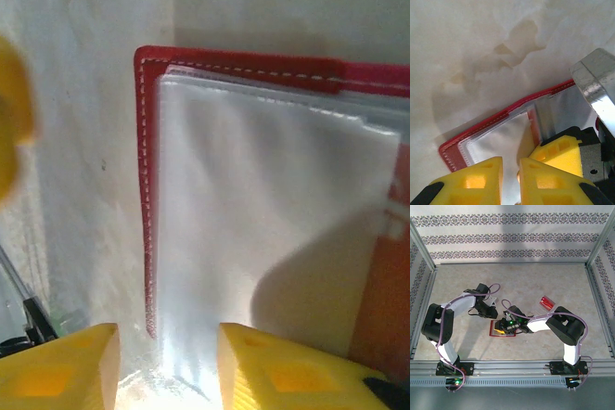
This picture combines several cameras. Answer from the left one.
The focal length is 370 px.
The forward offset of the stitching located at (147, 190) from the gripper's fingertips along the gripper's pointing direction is 4.6 centimeters.
